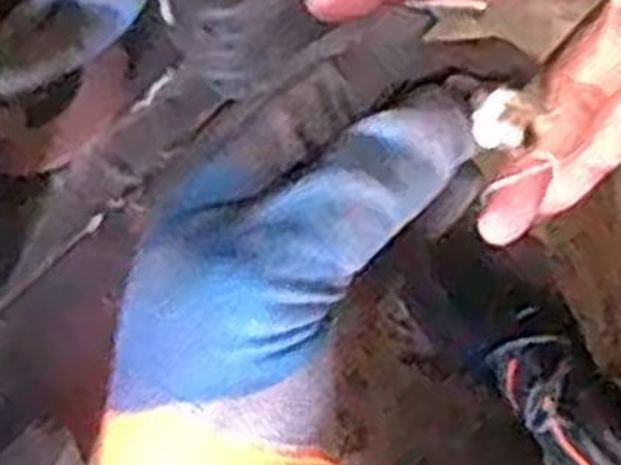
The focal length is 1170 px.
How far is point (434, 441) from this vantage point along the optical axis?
0.826 m

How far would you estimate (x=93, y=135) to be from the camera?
0.501 metres

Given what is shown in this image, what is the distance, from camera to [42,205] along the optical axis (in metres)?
0.485

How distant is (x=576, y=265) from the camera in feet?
2.306

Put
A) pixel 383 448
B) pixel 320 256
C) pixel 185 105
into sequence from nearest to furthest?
pixel 320 256 → pixel 185 105 → pixel 383 448

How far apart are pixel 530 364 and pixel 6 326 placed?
39.9 centimetres

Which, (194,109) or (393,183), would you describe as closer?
(393,183)

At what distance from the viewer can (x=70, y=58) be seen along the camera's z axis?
1.592 feet

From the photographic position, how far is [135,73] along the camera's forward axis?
515mm

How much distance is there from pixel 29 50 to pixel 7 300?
10.5 centimetres

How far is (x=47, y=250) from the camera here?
0.480m

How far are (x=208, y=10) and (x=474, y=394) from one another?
47.2 cm

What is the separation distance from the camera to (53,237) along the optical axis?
48.1 centimetres

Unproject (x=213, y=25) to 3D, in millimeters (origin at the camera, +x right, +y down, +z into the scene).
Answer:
(-38, -80, 449)

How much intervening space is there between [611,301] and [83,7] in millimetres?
364

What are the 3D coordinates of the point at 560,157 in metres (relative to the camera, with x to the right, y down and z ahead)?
(0.073, -0.022, 0.360)

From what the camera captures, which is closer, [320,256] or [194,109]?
[320,256]

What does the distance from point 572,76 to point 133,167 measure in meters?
0.212

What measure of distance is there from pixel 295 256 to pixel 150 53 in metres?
0.258

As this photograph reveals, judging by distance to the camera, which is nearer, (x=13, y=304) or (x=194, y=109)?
(x=13, y=304)

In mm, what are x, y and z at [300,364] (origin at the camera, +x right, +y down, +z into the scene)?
(-3, 32, 283)

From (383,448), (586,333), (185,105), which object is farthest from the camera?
(383,448)

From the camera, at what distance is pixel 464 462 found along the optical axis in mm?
822
